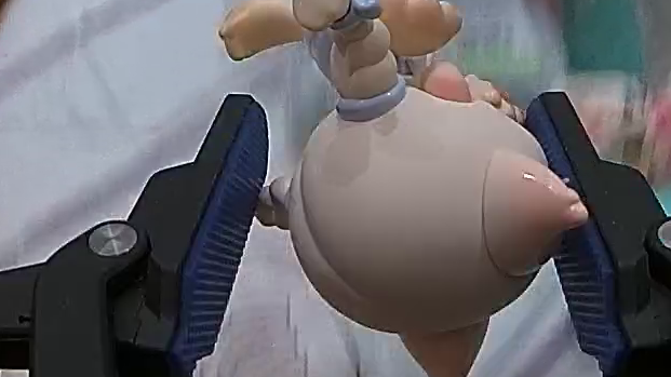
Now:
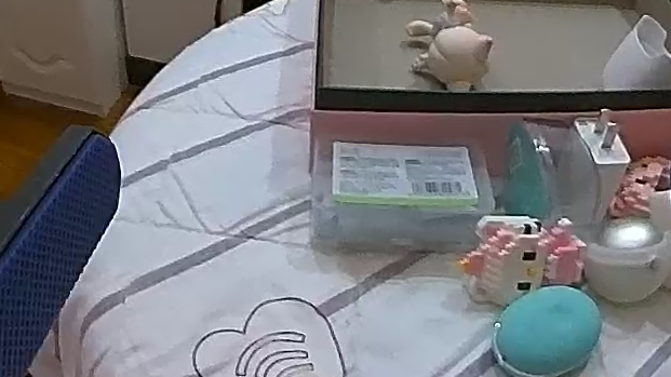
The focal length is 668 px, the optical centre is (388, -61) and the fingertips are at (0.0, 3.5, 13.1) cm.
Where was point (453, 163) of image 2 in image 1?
out of view
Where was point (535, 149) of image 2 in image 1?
out of view
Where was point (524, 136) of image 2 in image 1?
out of view
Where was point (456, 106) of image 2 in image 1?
out of view
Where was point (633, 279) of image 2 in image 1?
out of view
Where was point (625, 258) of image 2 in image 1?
out of view
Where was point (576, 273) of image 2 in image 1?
out of view
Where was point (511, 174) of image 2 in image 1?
[578, 16]
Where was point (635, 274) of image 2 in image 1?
out of view
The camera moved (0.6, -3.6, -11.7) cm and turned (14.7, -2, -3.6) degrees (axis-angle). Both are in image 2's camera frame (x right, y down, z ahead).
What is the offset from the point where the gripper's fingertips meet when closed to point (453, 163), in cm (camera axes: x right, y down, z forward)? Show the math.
In image 1: out of view, so can't triangulate
Estimated depth ≈ 32.2 cm
Right of the camera ≈ 3.3 cm
Down from the camera ≈ 11.3 cm
Offset = (right, down, depth) - fingertips = (3.3, 11.3, 32.2) - (0.0, 3.5, 13.1) = (3.3, 7.8, 19.1) cm
Between the fingers? no
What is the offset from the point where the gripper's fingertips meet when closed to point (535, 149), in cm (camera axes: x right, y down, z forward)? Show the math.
In image 1: out of view, so can't triangulate
Estimated depth ≈ 30.8 cm
Right of the camera ≈ 7.1 cm
Down from the camera ≈ 10.2 cm
Offset = (right, down, depth) - fingertips = (7.1, 10.2, 30.8) - (0.0, 3.5, 13.1) = (7.1, 6.7, 17.7) cm
Between the fingers? no
